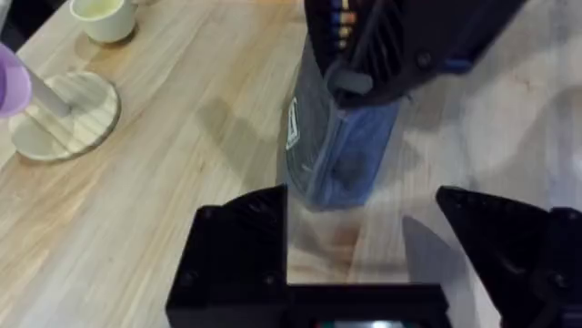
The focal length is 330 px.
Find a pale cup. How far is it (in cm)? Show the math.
Location: (103, 16)
Opposite edges: (81, 21), (135, 21)
Apparent span = 135 − 81 = 54 px
True span ≈ 5.4 cm
Distance = focal length × true span ÷ apparent span = 330 × 5.4 ÷ 54 = 33.0 cm
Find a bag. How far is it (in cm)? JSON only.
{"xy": [338, 156], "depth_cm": 22.2}
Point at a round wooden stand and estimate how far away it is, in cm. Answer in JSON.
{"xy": [66, 115], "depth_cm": 31.4}
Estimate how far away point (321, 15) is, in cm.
16.1
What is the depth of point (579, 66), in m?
0.34
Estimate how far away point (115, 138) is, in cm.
31.2
